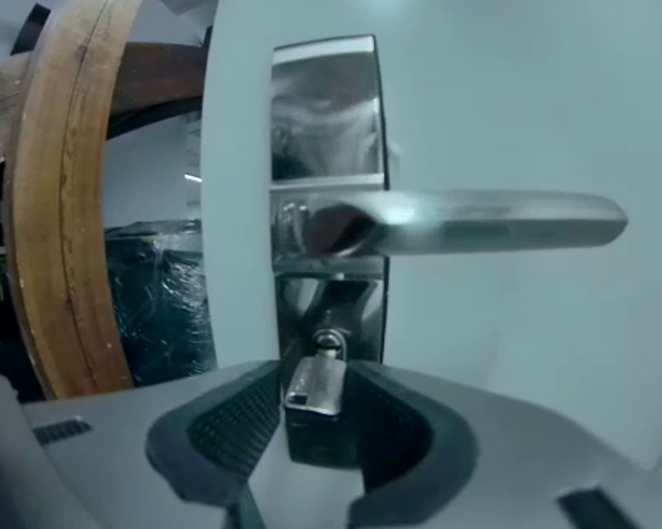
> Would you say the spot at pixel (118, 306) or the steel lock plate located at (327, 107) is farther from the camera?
spot at pixel (118, 306)
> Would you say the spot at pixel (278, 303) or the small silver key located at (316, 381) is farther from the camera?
spot at pixel (278, 303)
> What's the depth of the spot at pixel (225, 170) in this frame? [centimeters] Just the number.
12.1
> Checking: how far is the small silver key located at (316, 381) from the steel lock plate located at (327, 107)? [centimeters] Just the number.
14.3
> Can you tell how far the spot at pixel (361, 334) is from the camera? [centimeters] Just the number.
13.3
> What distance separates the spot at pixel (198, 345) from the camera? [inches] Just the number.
27.8
